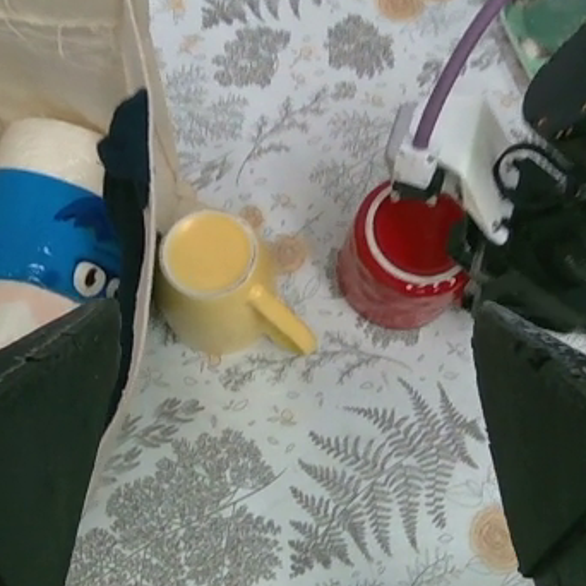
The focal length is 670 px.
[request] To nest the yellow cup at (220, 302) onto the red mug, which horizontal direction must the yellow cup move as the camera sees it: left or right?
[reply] right
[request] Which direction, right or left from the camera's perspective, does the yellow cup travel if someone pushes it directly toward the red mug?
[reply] right
